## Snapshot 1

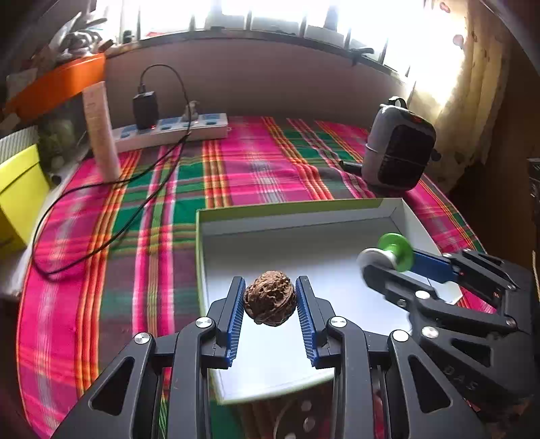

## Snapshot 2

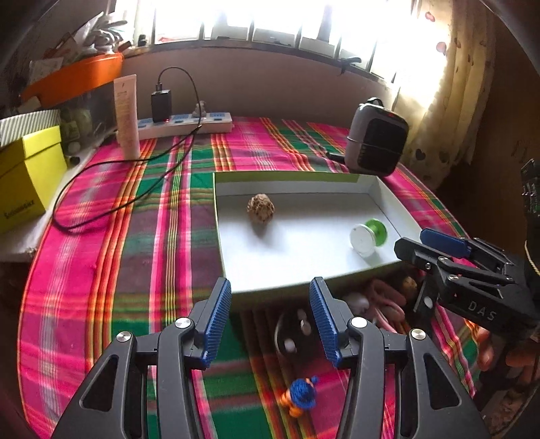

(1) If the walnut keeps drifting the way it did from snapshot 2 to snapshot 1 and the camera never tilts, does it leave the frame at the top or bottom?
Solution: bottom
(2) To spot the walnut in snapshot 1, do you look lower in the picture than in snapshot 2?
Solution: yes
